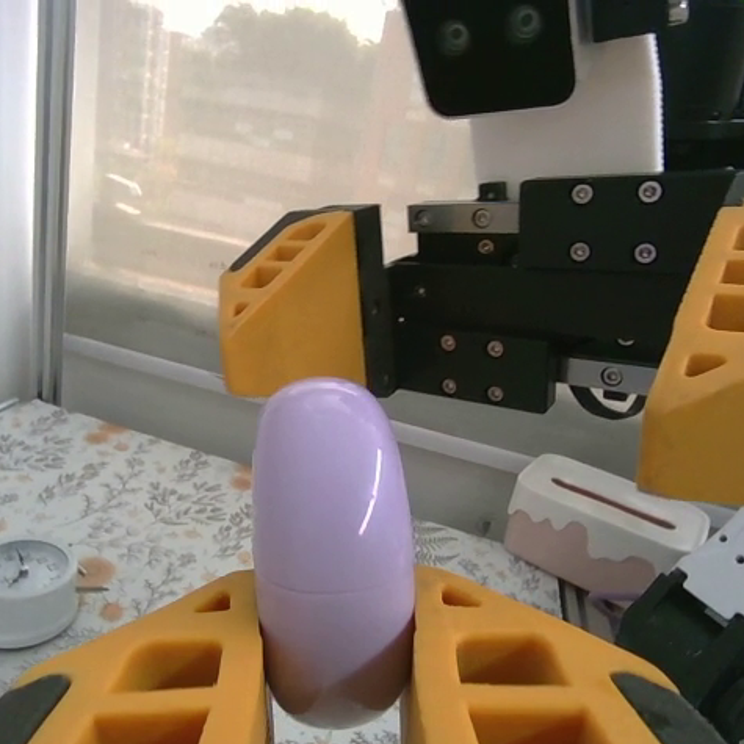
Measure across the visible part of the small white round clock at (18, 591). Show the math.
True span ≈ 8.8 cm
Edge pixels: (18, 539), (18, 649)
Apparent span = 649 − 539 = 110 px
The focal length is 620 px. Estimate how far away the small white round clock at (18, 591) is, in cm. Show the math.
Distance from the camera = focal length × true span / apparent span = 620 × 8.8 / 110 = 49.6 cm
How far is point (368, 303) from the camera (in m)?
0.191
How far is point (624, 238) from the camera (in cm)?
15.5
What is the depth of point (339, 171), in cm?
77.1
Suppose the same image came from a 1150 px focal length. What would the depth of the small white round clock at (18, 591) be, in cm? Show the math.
Distance from the camera = focal length × true span / apparent span = 1150 × 8.8 / 110 = 92.0 cm
